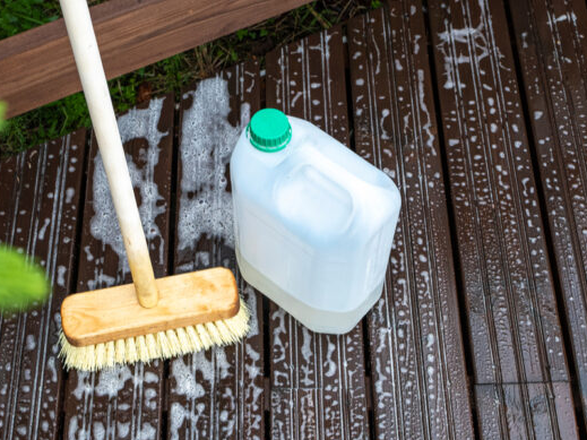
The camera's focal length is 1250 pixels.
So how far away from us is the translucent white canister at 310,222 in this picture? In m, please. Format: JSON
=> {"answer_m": 1.56}
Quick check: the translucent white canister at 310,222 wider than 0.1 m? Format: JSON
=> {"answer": true}
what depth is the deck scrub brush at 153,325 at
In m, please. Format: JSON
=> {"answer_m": 1.63}
